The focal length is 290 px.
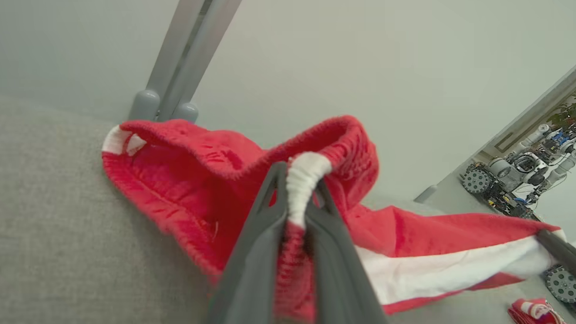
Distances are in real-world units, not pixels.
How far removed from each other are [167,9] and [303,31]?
223mm

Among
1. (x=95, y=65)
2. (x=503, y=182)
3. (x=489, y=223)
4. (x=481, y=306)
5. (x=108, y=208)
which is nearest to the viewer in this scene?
(x=108, y=208)

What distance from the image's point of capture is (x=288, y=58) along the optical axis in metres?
0.521

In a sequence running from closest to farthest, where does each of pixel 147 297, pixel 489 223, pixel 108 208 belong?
pixel 147 297, pixel 108 208, pixel 489 223

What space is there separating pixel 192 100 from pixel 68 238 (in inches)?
16.84

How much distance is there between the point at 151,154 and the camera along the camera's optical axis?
0.193 meters

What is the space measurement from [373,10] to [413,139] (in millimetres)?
428

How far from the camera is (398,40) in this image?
1.860 feet

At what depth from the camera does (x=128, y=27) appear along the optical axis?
0.408m

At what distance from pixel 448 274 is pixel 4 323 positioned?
0.726 ft

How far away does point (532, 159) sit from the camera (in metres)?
2.423

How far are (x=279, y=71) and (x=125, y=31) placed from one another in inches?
10.17

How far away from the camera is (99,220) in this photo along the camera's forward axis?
148 mm

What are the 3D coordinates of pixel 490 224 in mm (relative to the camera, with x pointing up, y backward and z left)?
(-50, -228, -162)

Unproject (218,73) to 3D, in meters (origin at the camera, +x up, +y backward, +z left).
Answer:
(0.158, -0.502, 0.122)

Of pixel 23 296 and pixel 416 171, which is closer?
pixel 23 296

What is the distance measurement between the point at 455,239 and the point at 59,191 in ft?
0.827

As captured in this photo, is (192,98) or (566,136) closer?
(192,98)

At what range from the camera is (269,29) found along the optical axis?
47.3cm

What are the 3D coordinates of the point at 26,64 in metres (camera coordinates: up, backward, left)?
(0.143, -0.396, 0.385)

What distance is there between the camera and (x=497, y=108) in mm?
836

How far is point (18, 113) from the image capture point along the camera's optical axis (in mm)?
173
